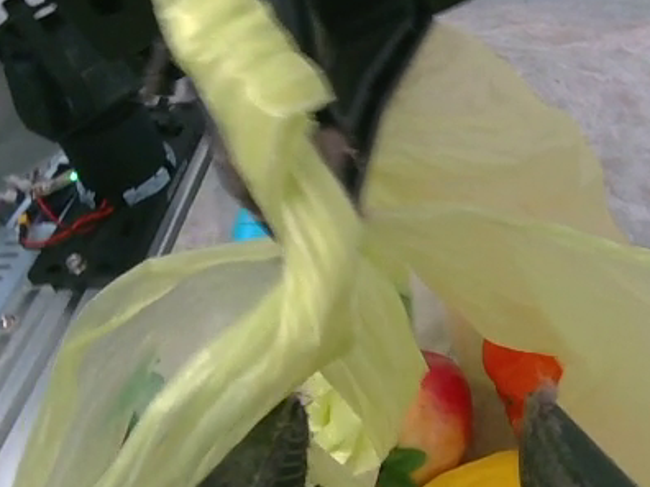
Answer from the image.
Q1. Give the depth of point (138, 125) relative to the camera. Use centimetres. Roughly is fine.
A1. Somewhere near 43 centimetres.

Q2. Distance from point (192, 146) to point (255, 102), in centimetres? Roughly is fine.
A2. That's roughly 44 centimetres.

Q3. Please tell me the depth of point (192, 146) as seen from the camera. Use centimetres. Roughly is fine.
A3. 50 centimetres or so.

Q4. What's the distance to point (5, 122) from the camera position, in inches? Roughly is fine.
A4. Looks like 24 inches.

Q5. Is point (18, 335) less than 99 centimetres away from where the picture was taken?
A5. Yep

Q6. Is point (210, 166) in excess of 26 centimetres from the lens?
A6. Yep

